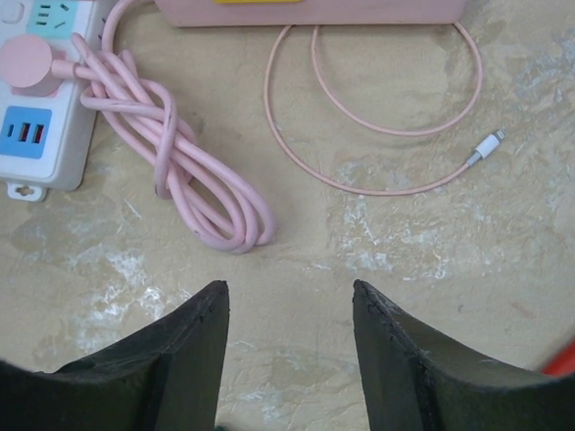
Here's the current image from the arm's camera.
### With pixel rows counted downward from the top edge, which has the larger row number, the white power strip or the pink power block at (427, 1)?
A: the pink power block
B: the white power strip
B

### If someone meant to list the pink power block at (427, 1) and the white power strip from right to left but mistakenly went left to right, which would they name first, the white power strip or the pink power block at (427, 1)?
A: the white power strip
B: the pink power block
A

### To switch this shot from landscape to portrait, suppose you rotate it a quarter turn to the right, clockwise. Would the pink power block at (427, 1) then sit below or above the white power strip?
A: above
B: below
B

